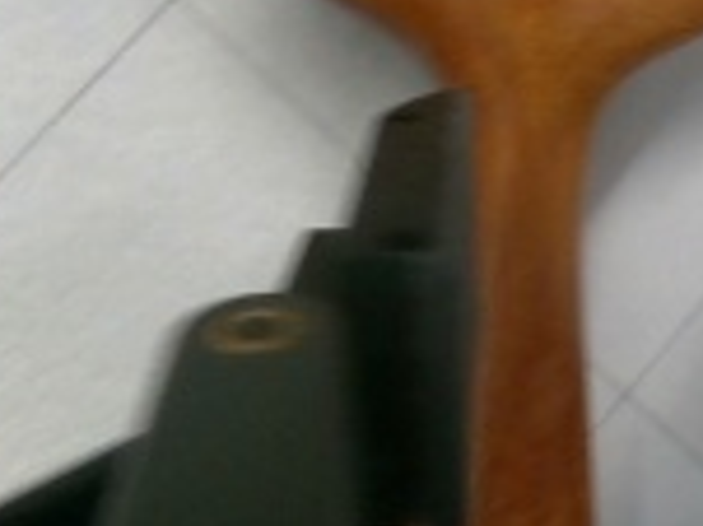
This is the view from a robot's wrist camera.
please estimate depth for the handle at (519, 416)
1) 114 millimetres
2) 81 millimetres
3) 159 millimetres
1)
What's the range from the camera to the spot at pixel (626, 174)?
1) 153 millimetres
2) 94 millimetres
1)
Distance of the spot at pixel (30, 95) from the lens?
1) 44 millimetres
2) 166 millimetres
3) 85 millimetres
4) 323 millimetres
2)
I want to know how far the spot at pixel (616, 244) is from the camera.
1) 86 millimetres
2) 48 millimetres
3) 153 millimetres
3)
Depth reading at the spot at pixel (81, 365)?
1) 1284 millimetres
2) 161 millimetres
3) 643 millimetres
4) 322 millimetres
2)
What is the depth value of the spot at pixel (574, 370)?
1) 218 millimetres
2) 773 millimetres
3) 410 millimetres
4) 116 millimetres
4)
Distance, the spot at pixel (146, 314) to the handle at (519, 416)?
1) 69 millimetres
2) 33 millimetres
1)
